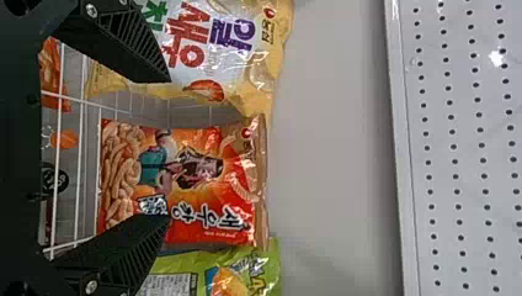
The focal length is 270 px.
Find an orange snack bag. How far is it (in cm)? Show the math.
Pixel: (187, 174)
Endpoints: (101, 181), (265, 181)
Size in the image = 265 - 101 = 164 px
True size ≈ 19.6 cm
Distance = focal length × true size / size in the image = 270 × 19.6 / 164 = 32.3 cm
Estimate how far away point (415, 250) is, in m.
0.290
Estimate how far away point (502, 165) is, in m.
0.271
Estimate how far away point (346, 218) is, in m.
0.338
